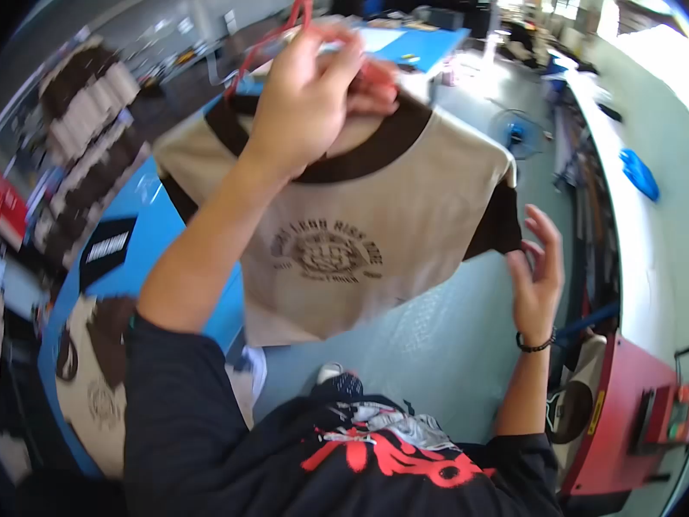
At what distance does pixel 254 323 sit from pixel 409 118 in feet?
2.12

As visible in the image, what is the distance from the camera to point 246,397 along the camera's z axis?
668mm

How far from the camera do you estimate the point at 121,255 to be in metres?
0.85

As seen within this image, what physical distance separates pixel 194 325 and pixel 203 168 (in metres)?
0.17

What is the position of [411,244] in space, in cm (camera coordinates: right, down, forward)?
(8.7, -1.8, 34.1)

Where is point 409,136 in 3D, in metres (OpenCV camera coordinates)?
(0.058, -0.111, 0.216)

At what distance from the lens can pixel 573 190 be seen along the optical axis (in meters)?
1.58

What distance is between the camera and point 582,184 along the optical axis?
1.50 m

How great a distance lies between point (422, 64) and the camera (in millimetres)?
1385

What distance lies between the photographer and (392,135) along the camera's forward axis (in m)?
0.22

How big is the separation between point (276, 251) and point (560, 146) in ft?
9.68

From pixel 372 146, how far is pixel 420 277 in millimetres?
252

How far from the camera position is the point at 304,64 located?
139 mm

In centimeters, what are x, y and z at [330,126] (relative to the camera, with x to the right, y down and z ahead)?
(-1.0, -8.6, 15.8)

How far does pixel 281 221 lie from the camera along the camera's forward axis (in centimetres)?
33.9

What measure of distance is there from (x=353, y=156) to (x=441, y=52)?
7.393ft

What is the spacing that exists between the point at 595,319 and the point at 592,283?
0.756ft

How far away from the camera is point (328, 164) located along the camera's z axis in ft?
0.84
